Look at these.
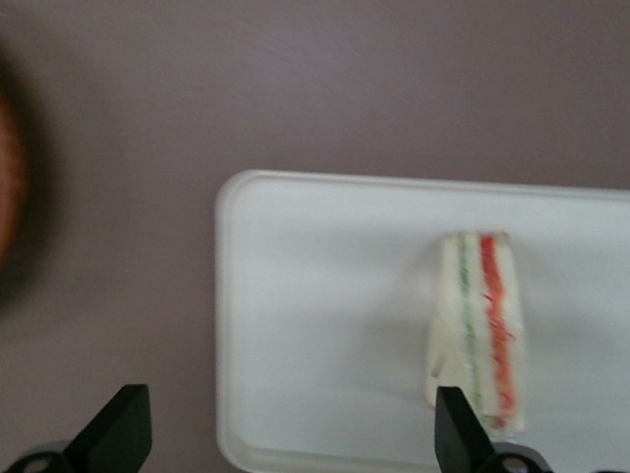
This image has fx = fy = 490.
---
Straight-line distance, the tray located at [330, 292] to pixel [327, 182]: 88 millimeters.
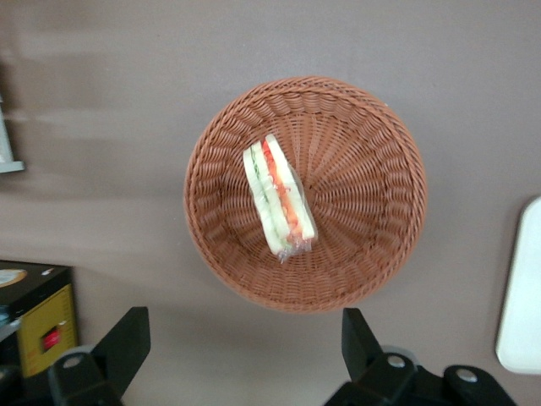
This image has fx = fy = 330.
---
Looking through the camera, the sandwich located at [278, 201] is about 350 millimeters away.
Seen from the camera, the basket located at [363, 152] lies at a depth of 418 millimeters.
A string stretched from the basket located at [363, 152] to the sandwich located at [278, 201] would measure 144 millimeters.
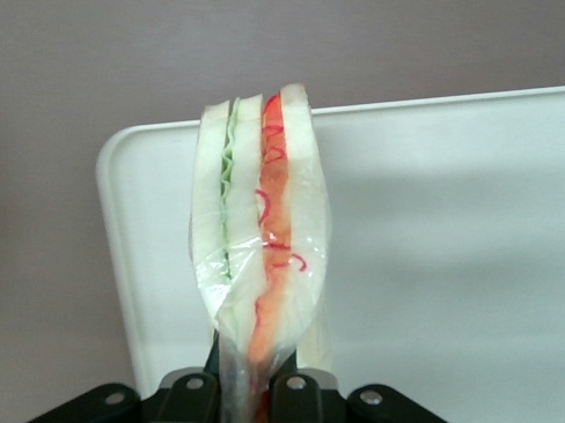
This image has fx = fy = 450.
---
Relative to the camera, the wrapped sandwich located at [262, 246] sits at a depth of 142 millimeters.
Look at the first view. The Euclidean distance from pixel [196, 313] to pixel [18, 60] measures 245 millimeters.
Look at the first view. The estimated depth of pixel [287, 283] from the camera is 392 millimeters.
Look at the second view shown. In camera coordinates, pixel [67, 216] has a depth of 484 millimeters.
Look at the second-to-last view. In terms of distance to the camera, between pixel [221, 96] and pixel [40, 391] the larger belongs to pixel [221, 96].
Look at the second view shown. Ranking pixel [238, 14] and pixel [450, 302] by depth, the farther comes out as pixel [450, 302].
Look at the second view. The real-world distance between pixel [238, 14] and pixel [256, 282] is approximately 342 millimeters.
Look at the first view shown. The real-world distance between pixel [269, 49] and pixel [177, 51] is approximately 71 millimeters.
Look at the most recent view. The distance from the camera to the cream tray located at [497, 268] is 305 millimeters.
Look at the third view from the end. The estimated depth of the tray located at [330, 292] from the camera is 389 millimeters.
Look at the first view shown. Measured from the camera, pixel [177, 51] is 370 millimeters away.
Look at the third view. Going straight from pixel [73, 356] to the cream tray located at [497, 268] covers 325 millimeters.
